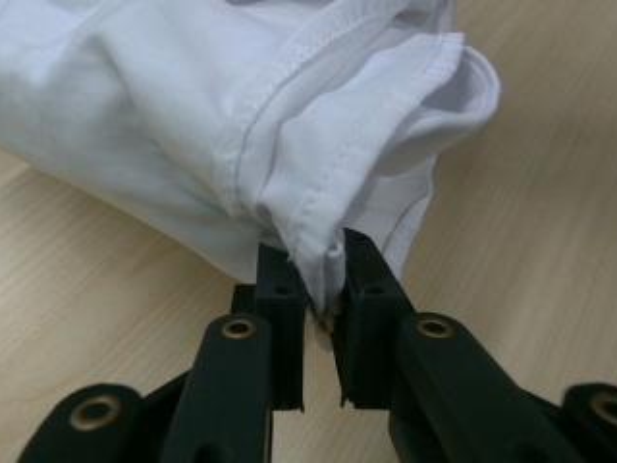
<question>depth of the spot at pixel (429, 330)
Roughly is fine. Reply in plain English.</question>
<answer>I'd say 0.07m.</answer>
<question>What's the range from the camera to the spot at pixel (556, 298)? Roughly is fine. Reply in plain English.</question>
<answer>Approximately 0.17m.</answer>
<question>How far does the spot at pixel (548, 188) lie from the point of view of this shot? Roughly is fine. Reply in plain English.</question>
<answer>About 0.20m.</answer>
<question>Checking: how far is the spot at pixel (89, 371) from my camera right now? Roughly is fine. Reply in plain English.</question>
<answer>It's roughly 0.15m from the lens.</answer>
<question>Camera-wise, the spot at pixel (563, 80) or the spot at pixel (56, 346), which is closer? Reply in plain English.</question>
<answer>Looks like the spot at pixel (56, 346).</answer>
